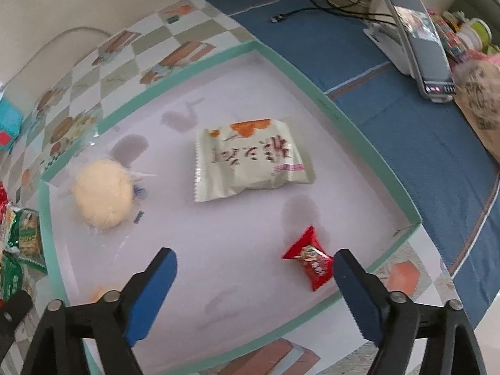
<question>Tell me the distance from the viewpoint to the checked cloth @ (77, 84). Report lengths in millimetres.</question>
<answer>about 267 millimetres</answer>
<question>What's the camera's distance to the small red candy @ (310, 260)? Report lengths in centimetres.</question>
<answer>about 13.4 centimetres</answer>
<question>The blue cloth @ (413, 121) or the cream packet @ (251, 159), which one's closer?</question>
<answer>the cream packet</answer>
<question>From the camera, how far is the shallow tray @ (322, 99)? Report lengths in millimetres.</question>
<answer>about 170 millimetres</answer>
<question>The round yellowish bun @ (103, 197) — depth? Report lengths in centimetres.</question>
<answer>about 14.6 centimetres</answer>
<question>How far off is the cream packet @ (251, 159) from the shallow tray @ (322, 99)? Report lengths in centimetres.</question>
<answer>about 8.0 centimetres</answer>
